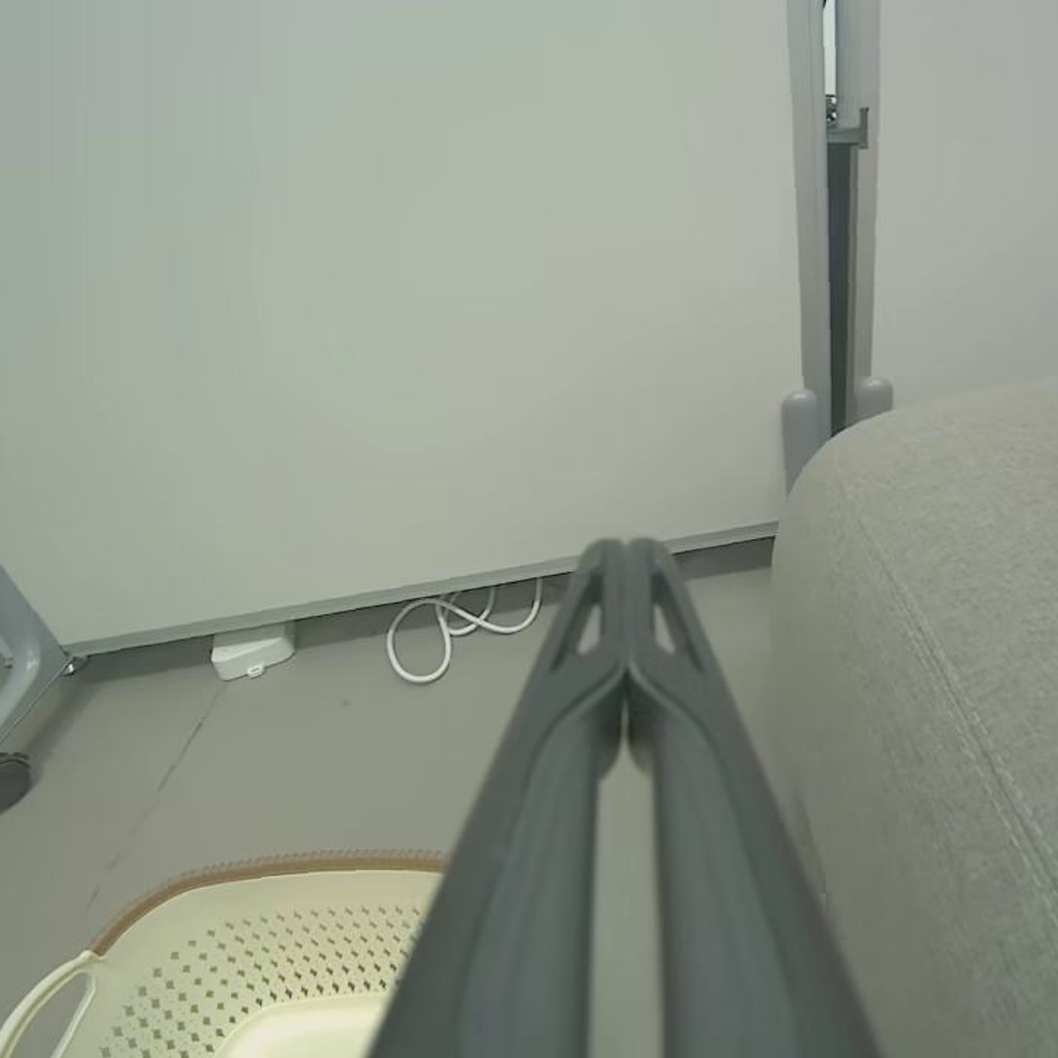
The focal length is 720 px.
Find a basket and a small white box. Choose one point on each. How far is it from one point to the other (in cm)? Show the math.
Basket: at (243, 967), depth ~ 51.5 cm
Small white box: at (256, 648), depth ~ 90.4 cm
Gap in the image plane ~ 25.2 cm
Depth gap = 90.4 - 51.5 = 38.9 cm
Distance = sqrt(gap in the image plane**2 + depth gap**2) = sqrt(25.2**2 + 38.9**2) = 46.3 cm
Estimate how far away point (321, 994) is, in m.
0.531
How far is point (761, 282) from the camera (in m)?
0.703
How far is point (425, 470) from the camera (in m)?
0.791
